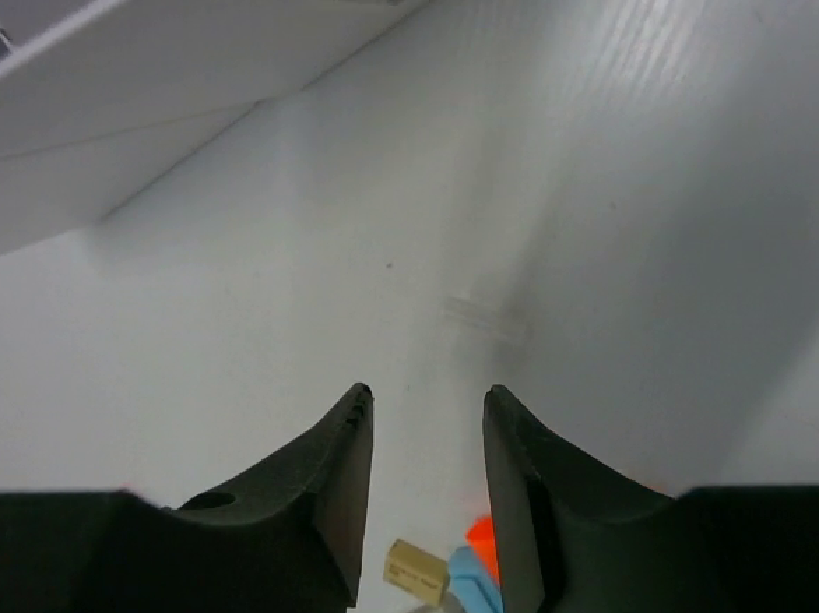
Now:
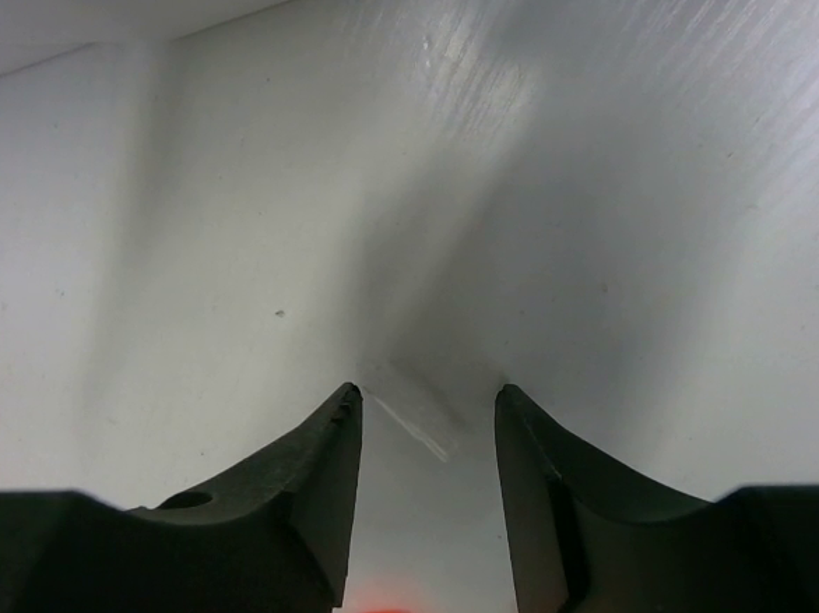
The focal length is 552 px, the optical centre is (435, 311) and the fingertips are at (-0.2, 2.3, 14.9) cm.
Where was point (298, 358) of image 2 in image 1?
[404, 298]
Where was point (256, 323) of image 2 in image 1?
[374, 275]
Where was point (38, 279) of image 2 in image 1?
[243, 267]
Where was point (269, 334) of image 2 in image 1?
[382, 282]
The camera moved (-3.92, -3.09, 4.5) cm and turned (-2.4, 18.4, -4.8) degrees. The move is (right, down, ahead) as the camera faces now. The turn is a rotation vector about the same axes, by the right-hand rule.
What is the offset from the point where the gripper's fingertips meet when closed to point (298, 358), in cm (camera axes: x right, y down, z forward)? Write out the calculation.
Same point in image 1: (404, 298)
Lens distortion: small
Without the rotation = (404, 298) rotated by (2.4, -18.4, 4.8) degrees = (219, 262)
Disparity in y = 262 − 358 = -96 px
Pixels from centre = 262 − 311 = -49 px
Depth = (focal length × move down − pixels from centre × move ahead) / disparity = (552 × (-3.09) − (-49) × 4.5) / (-96) = (-1705.68 − (-220.5)) / (-96) = -1485.18 / (-96) = 15.5 cm
Right of the camera = (x − centre x) × depth / focal length = (298 − 435) × 15.5 / 552 = -3.8 cm
Down from the camera = (y − centre y) × depth / focal length = (358 − 311) × 15.5 / 552 = 1.3 cm
From the fingertips = (right, down, depth) − fingertips = (-3.8, 1.3, 15.5) − (-0.2, 2.3, 14.9) = (-3.6, -1.0, 0.6) cm
Between the fingers? maybe
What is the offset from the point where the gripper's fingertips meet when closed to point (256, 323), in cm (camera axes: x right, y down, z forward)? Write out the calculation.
Same point in image 1: (374, 275)
Lens distortion: small
Without the rotation = (374, 275) rotated by (2.4, -18.4, 4.8) degrees = (185, 234)
Disparity in y = 234 − 323 = -89 px
Pixels from centre = 234 − 311 = -77 px
Depth = (focal length × move down − pixels from centre × move ahead) / disparity = (552 × (-3.09) − (-77) × 4.5) / (-89) = (-1705.68 − (-346.5)) / (-89) = -1359.18 / (-89) = 15.3 cm
Right of the camera = (x − centre x) × depth / focal length = (256 − 435) × 15.3 / 552 = -5.0 cm
Down from the camera = (y − centre y) × depth / focal length = (323 − 311) × 15.3 / 552 = 0.3 cm
From the fingertips = (right, down, depth) − fingertips = (-5.0, 0.3, 15.3) − (-0.2, 2.3, 14.9) = (-4.8, -2.0, 0.4) cm
Between the fingers? no
